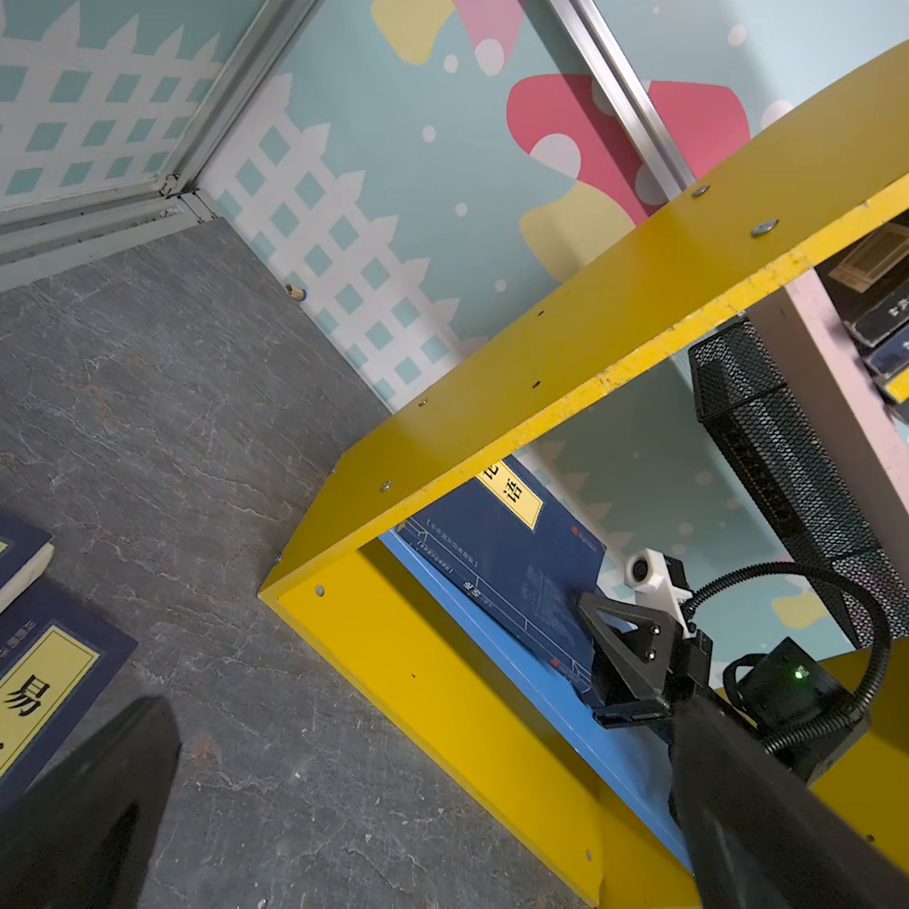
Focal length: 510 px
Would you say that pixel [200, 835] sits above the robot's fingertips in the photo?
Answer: No.
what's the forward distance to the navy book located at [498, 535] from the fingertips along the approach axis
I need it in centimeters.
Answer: Still 26.1 cm.
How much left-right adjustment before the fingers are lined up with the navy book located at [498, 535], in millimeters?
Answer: 66 mm to the right to line up with the navy book located at [498, 535].
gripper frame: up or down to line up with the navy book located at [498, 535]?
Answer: To aim directly at the navy book located at [498, 535], the end effector must shift, in its own frame, down.
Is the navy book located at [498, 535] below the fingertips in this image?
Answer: No.
